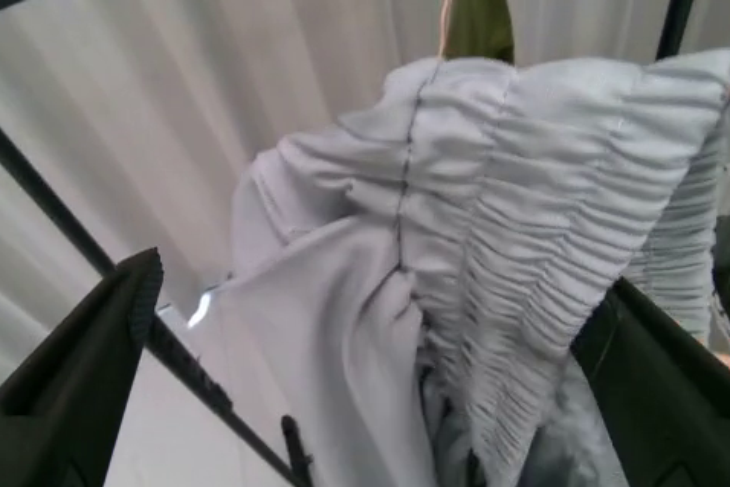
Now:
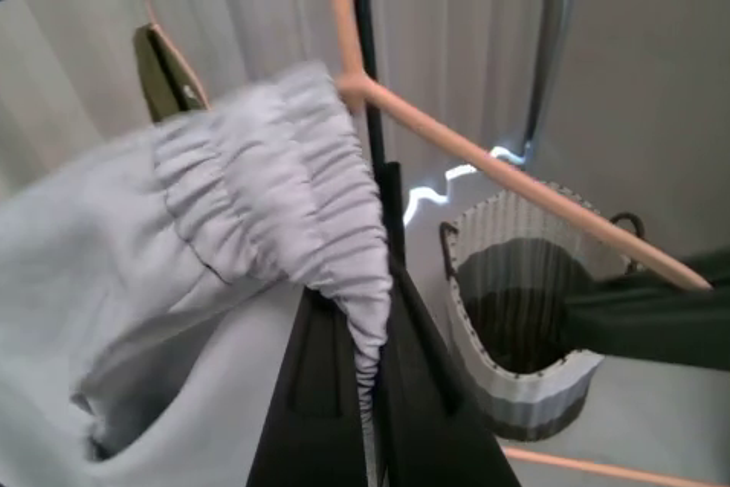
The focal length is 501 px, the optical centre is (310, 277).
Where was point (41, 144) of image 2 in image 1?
[252, 53]
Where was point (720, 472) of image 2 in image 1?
out of view
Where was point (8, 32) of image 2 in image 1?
out of view
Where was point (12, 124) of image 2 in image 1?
[230, 31]
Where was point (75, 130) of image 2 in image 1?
[285, 41]
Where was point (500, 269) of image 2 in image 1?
out of view
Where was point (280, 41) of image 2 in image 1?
out of view
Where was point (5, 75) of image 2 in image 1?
out of view
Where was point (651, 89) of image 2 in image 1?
out of view
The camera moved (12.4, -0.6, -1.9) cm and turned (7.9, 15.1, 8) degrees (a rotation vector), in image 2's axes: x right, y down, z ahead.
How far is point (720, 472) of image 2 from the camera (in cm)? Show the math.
In image 1: out of view, so can't triangulate
Depth by eye ~ 106.3 cm
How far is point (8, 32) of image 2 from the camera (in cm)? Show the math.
In image 1: out of view, so can't triangulate
Depth by eye ~ 96.2 cm
